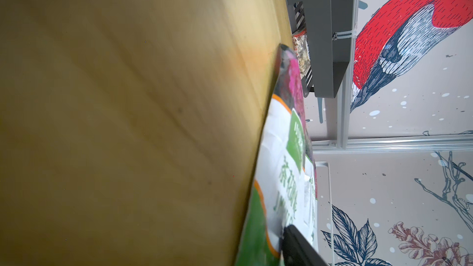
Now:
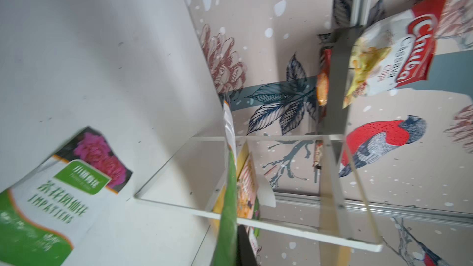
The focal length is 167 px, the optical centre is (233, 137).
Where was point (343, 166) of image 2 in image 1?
[358, 90]
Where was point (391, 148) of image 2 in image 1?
[442, 37]
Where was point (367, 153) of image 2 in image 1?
[398, 57]
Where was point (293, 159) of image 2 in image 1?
hidden
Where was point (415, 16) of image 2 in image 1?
out of view
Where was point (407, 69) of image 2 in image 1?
out of view
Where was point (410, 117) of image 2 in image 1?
out of view
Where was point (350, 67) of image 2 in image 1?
out of view
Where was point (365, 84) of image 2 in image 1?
out of view
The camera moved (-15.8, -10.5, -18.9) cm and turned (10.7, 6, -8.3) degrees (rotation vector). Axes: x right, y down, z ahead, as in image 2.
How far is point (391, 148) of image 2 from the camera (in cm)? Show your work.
In image 1: (442, 37)
Lens distortion: small, but non-square pixels can throw off triangulation
Depth by eye ≈ 62.3 cm
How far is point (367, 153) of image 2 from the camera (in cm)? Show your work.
In image 1: (398, 57)
Lens distortion: small, but non-square pixels can throw off triangulation
Depth by eye ≈ 66.8 cm
